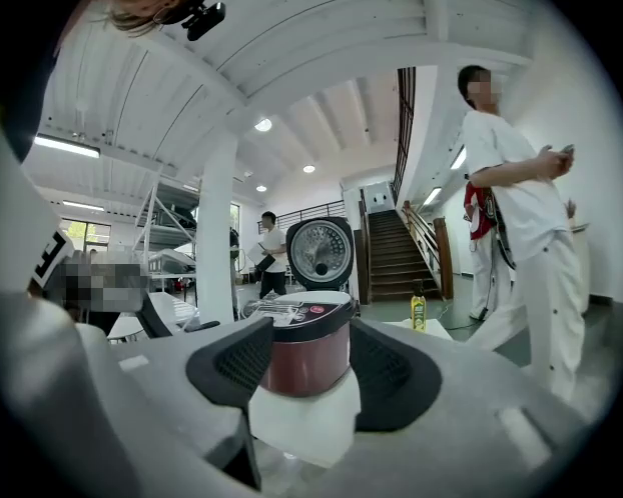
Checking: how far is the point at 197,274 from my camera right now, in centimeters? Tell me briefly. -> The point at 197,274 is at a depth of 117.1 cm.
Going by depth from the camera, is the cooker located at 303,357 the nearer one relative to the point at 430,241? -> Yes.
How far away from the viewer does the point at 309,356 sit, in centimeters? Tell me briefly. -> Looking through the camera, the point at 309,356 is about 22.4 cm away.
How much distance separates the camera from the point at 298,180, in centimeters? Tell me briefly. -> The point at 298,180 lies at roughly 659.6 cm from the camera.
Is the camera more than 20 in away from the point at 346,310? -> No.
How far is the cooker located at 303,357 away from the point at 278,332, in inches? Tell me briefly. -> The Euclidean distance from the cooker located at 303,357 to the point at 278,332 measures 2.5 in.
